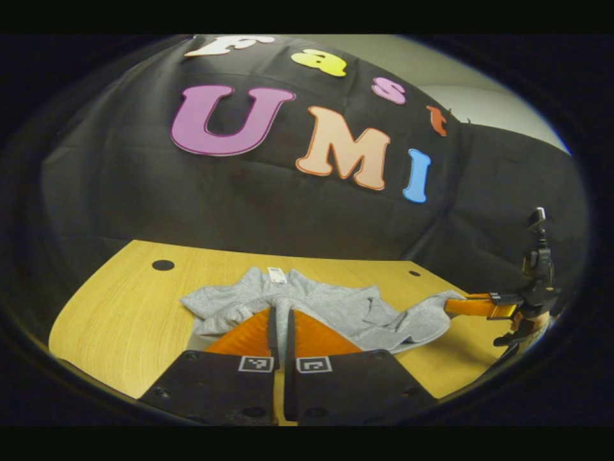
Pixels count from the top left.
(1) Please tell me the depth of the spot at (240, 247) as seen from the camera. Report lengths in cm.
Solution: ~55.4 centimetres.
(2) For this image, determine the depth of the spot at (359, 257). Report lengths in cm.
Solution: ~73.9 centimetres.
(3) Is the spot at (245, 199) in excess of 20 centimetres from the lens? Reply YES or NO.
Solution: YES.
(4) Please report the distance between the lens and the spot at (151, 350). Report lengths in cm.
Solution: ~16.1 centimetres.
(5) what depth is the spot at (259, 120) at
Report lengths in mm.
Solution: ~438 millimetres.
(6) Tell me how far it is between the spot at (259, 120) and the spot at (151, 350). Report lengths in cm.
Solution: ~57.2 centimetres.
